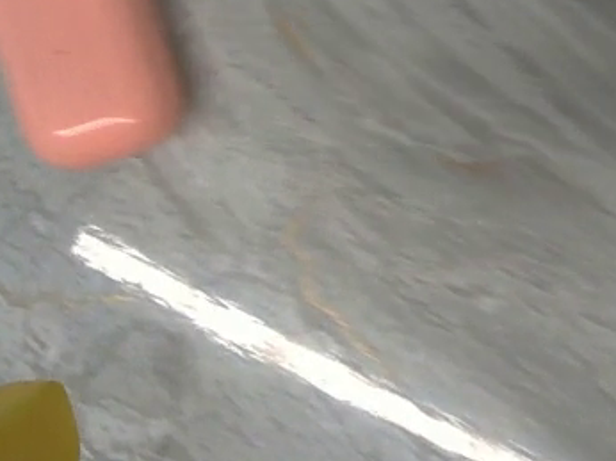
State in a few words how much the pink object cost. Can't tell from the photo
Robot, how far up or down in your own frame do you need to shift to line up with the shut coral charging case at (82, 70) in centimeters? Up 1.1 centimeters
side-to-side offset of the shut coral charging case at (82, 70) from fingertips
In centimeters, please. Left 8.7 centimeters
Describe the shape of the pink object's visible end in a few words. Rounded, with curved corners
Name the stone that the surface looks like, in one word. Marble
